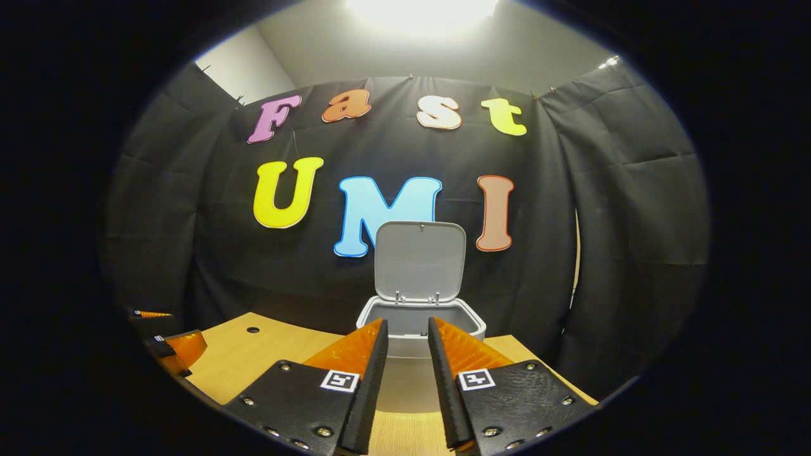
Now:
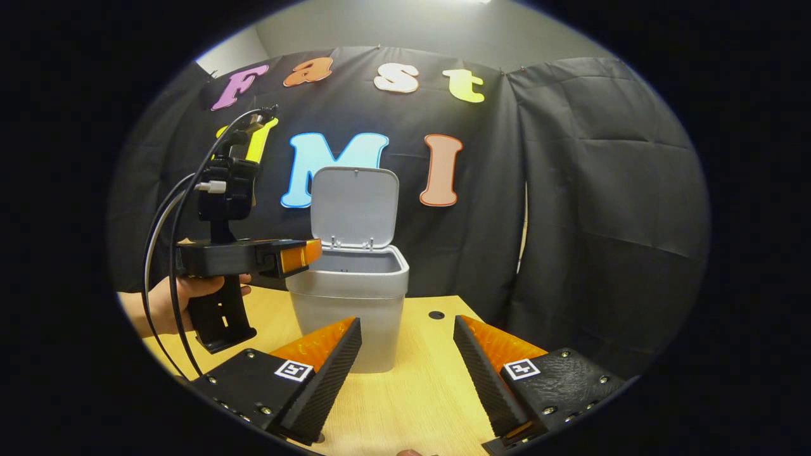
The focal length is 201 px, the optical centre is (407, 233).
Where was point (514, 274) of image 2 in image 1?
[567, 309]
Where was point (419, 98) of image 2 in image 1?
[464, 135]
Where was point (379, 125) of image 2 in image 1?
[429, 167]
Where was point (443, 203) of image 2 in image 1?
[499, 247]
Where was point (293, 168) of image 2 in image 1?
[344, 214]
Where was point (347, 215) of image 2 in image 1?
[413, 271]
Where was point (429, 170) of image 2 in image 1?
[484, 214]
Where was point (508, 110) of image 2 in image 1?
[549, 140]
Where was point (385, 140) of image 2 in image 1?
[438, 185]
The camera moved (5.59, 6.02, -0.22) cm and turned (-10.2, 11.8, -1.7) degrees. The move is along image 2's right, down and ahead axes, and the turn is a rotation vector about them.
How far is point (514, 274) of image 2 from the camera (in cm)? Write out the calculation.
In image 1: (567, 309)
Lens distortion: too large to triangulate
Depth by eye ~ 72.7 cm
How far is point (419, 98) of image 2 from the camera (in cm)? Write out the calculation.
In image 1: (464, 135)
Lens distortion: too large to triangulate
Depth by eye ~ 60.8 cm
